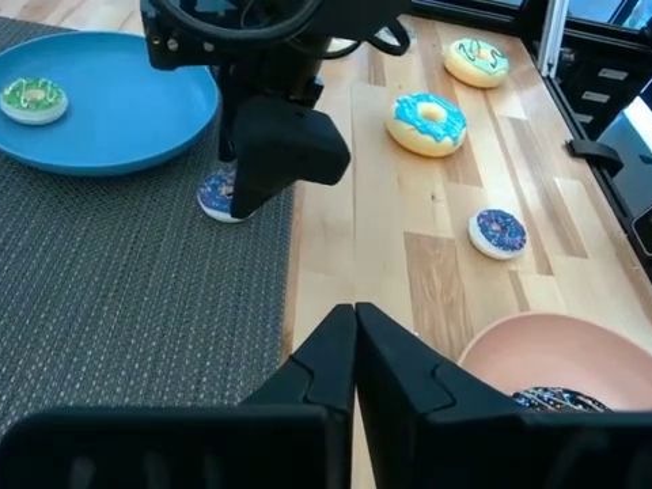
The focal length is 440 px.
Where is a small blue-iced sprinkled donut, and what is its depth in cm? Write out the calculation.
Pixel: (427, 122)
Edge pixels: (392, 107), (461, 142)
Size in pixels = √((461 - 392)² + (142 - 107)²) = 77 px
Physical size ≈ 7.9 cm
Depth = focal length × physical size / size in pixels = 440 × 7.9 / 77 = 45.1 cm
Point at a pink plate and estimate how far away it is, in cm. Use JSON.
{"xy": [538, 351], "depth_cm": 32.3}
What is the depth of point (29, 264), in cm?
29.7
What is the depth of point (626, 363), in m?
0.32
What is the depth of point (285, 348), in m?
0.29
